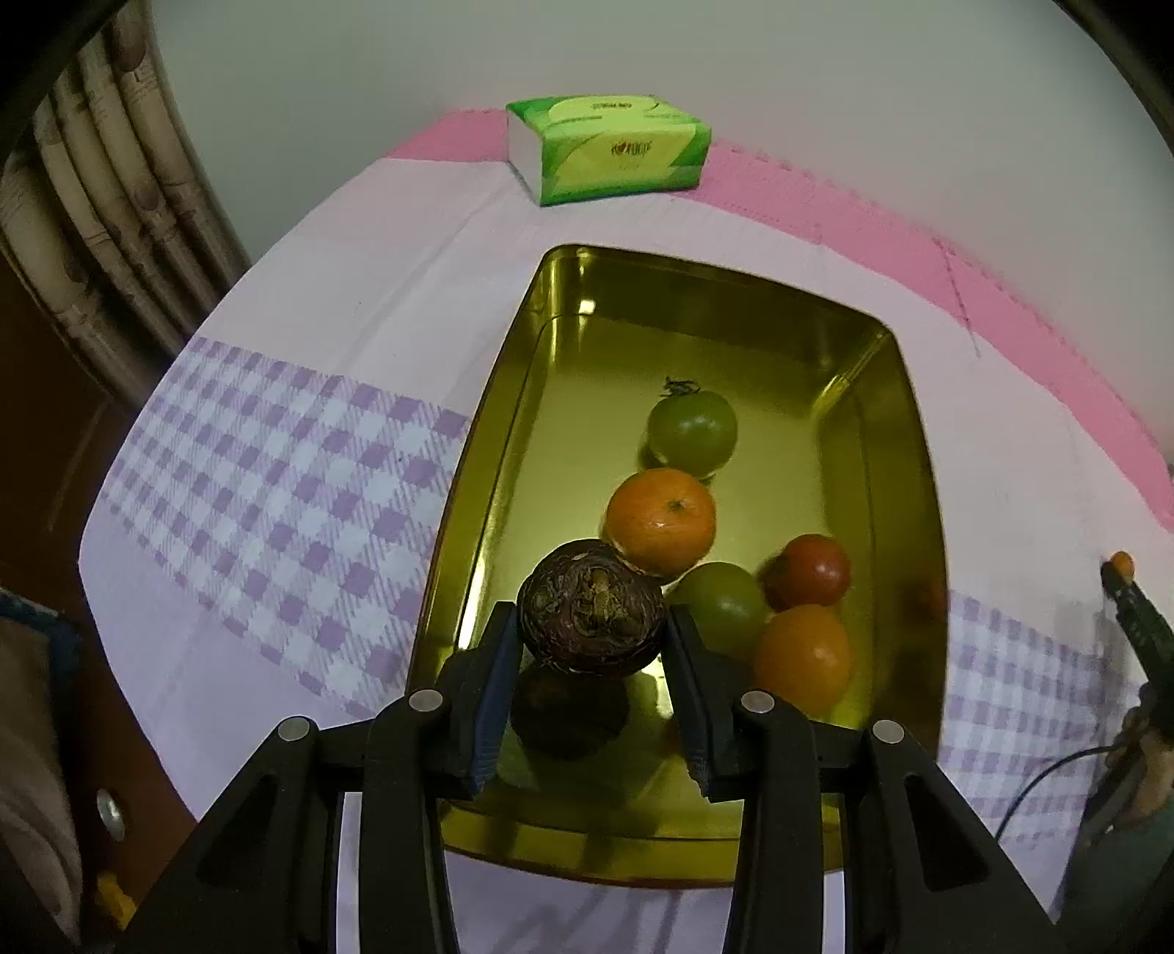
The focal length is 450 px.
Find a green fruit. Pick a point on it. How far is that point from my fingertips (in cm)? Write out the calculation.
Where the fingertips would meet: at (588, 615), depth ≈ 13.1 cm
Green fruit: at (690, 425), depth ≈ 16.8 cm
Forward = object depth − fingertip depth = 16.8 − 13.1 = 3.7 cm
Right of the fingertips ≈ 3.9 cm
Down from the fingertips ≈ -6.2 cm
Straight-line distance = √(forward² + right² + down²) = √(3.7² + 3.9² + (-6.2)²) = 8.2 cm
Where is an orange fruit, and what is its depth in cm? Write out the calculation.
Pixel: (662, 521)
Edges: (623, 481), (700, 558)
Apparent size = √((700 − 623)² + (558 − 481)²) = 109 px
Actual size ≈ 3.8 cm
Depth = focal length × actual size ÷ apparent size = 450 × 3.8 ÷ 109 = 15.7 cm
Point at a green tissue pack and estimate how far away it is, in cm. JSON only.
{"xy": [572, 147], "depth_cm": 23.2}
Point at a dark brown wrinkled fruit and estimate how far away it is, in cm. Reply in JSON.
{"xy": [593, 614], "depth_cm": 10.3}
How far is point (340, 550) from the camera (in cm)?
17.1
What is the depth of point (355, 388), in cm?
20.3
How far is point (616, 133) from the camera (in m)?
0.231
